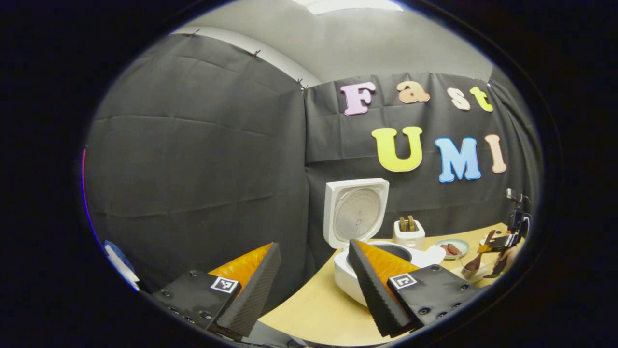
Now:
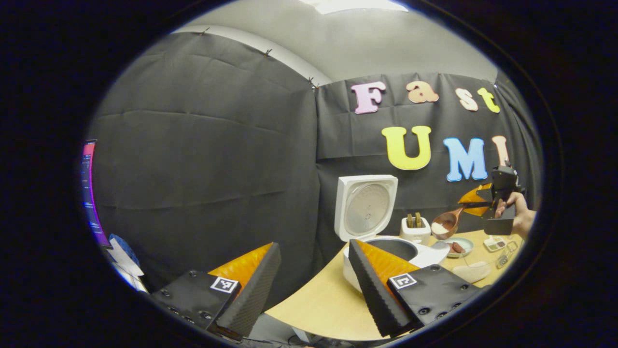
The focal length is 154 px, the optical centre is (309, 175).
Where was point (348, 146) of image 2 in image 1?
[337, 148]
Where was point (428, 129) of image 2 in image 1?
[419, 130]
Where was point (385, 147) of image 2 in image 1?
[375, 148]
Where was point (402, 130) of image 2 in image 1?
[393, 131]
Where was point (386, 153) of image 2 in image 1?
[376, 155]
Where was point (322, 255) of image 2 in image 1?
[315, 261]
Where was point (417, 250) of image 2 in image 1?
[411, 254]
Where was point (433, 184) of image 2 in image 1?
[425, 186]
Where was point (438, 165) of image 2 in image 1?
[430, 165]
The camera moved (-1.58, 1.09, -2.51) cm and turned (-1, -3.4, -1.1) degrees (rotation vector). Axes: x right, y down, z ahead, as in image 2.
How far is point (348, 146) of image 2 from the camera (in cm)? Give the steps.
In image 1: (337, 148)
Lens distortion: small
Corrected for the turn = (337, 148) rotated by (1, 3.4, 1.1) degrees = (347, 145)
Disparity in x = 347 - 348 = -1 px, too small to triangulate
Estimated depth ≈ 112.9 cm
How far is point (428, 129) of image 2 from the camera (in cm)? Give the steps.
In image 1: (419, 130)
Lens distortion: too large to triangulate
Estimated depth ≈ 79.1 cm
